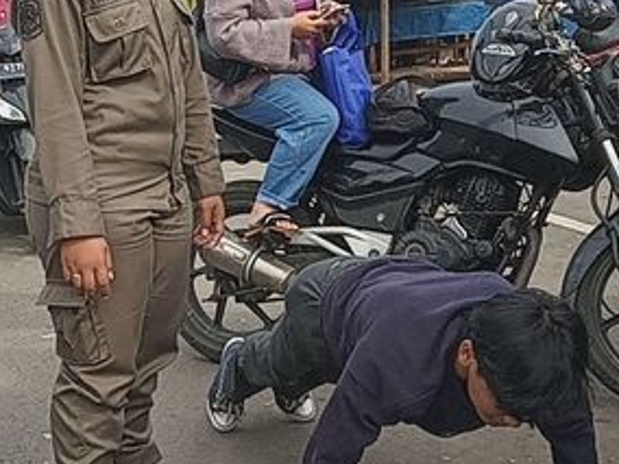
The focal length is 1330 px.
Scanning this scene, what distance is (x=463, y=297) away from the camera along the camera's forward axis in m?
3.31

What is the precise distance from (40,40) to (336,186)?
6.49 ft

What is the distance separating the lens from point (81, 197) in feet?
10.9

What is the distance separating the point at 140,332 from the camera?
3.64 m

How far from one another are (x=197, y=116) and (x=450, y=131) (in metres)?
1.40

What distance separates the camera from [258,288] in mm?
5077

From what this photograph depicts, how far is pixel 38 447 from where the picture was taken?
4.63m

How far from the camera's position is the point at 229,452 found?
458 centimetres

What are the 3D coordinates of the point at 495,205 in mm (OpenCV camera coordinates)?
(679, -95, 5016)

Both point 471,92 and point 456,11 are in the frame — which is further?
point 456,11

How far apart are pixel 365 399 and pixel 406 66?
13189 millimetres

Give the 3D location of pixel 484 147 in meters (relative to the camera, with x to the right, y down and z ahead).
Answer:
(0.63, -0.31, 4.91)

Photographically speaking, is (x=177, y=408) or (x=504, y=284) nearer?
(x=504, y=284)

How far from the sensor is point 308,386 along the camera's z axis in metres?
4.24

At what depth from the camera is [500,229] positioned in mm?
5049

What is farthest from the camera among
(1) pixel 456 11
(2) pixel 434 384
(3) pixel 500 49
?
(1) pixel 456 11

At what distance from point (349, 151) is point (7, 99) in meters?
3.07

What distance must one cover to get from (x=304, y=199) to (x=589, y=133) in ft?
3.50

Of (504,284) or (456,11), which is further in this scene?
(456,11)

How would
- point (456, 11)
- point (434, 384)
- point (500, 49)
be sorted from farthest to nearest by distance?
1. point (456, 11)
2. point (500, 49)
3. point (434, 384)

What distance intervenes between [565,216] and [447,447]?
4.29 m

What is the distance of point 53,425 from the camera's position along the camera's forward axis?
3.62 metres

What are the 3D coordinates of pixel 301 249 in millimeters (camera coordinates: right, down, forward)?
(-32, 67, 5080)
